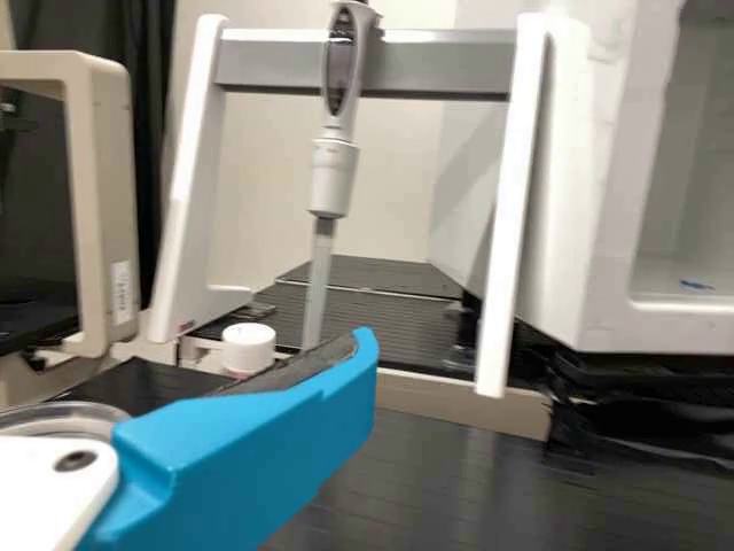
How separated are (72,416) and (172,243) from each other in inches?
6.21

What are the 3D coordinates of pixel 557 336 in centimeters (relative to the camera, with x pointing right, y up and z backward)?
(11.6, -3.8, -31.4)

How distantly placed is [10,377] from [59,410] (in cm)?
9.9

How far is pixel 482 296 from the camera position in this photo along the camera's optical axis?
434 millimetres

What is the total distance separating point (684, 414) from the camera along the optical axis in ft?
1.13

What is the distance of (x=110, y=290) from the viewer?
0.38 meters

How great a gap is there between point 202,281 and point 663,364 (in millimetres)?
355

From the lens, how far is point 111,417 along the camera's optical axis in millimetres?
295

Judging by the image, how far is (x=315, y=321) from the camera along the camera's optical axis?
379 millimetres

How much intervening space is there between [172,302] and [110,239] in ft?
0.22

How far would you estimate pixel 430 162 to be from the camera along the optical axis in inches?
40.46

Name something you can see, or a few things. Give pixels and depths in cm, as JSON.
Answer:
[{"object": "petri dish", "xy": [68, 411], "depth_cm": 30.0}]

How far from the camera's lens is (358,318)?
522 mm

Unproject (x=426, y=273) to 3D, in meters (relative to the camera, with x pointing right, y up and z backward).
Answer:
(0.087, 0.001, -0.756)

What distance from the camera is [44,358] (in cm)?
38.7
